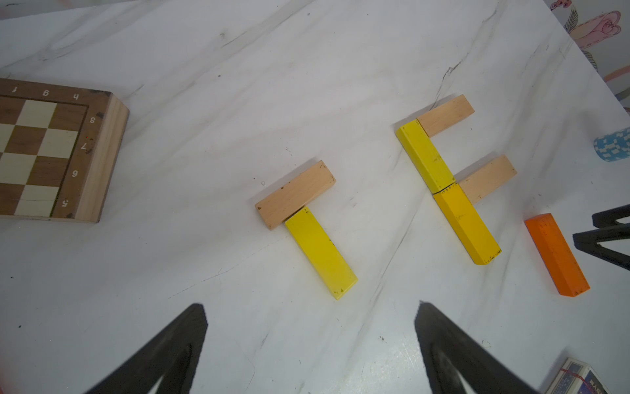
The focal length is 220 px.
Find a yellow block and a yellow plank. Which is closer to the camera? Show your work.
Yellow block: at (316, 244), depth: about 22.7 cm
Yellow plank: at (427, 160), depth: about 27.2 cm
Depths: 22.7 < 27.2
Closer: yellow block
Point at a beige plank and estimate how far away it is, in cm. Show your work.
Position in the image: (287, 200)
Endpoints: (262, 218), (329, 172)
Span in pixels = sqrt((329 - 262)^2 + (218 - 172)^2) = 81 px
Actual span: about 8.7 cm
Depth = focal length * actual span / span in pixels = 220 * 8.7 / 81 = 23.6 cm
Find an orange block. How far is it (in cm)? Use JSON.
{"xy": [572, 285], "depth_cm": 25.7}
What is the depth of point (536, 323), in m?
0.255
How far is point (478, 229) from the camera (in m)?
0.258
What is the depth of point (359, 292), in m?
0.234
